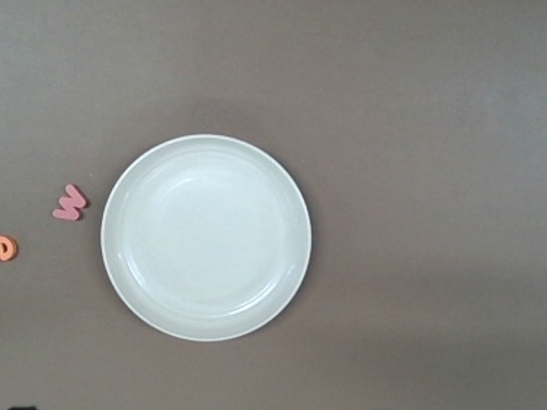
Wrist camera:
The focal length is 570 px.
The depth of the point at (242, 335) is 0.55 m.
From where the picture was taken, the point at (504, 86) is about 0.55 m away.
The depth of the point at (218, 394) is 0.58 m.
From where the picture was taken, the point at (291, 134) is about 0.55 m away.
The point at (335, 204) appears at a camera distance of 0.56 m.
